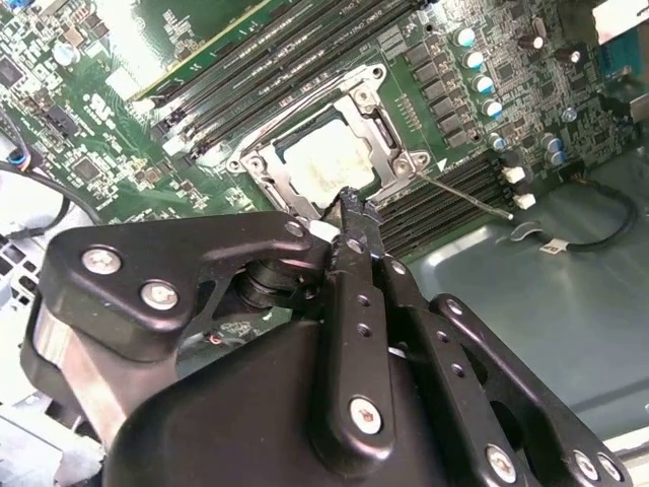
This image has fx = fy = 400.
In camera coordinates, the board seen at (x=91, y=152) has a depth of twenty-three centimetres.
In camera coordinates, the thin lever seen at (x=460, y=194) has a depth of twenty-four centimetres.
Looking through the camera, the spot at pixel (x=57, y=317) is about seven centimetres away.
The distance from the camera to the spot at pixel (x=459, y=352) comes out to nine centimetres.
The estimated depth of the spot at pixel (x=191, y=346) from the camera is thirty-two centimetres.
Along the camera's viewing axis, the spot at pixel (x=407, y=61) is twenty-one centimetres out.
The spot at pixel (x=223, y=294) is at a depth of ten centimetres.
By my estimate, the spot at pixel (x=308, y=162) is twenty-three centimetres from the camera.
